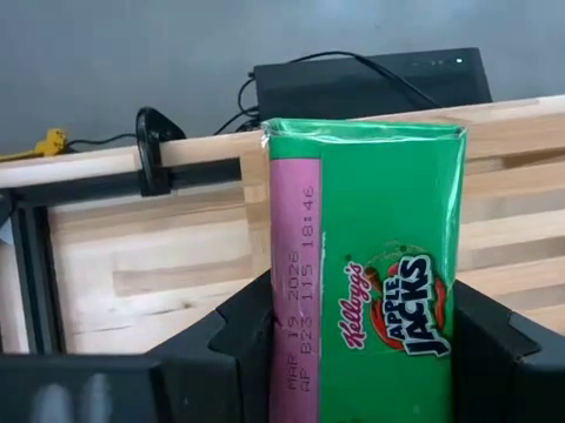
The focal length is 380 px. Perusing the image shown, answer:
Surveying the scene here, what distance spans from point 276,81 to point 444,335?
73.0 centimetres

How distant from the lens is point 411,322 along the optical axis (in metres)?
0.072

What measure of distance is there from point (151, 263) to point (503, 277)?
0.992 feet

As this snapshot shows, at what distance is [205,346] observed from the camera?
0.061m

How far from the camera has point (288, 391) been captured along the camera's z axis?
7.6cm

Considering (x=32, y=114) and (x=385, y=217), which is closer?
(x=385, y=217)

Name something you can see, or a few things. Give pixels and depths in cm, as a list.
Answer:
- green cereal box [367, 235]: 7.3 cm

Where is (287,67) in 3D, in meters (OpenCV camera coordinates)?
(0.013, -0.283, 0.753)

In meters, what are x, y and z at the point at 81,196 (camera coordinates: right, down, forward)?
(-0.184, -0.013, 0.371)

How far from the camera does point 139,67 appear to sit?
1235mm

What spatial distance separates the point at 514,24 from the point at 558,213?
53.41 inches

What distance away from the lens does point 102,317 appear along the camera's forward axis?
1.227 ft

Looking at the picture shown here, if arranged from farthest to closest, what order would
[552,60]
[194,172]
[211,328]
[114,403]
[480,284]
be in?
[552,60] → [194,172] → [480,284] → [211,328] → [114,403]

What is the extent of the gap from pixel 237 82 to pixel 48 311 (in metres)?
1.000

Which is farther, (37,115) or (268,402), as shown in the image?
(37,115)

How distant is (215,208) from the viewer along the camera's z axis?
37.4cm

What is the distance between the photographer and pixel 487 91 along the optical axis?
74.2 cm

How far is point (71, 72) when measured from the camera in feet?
4.073
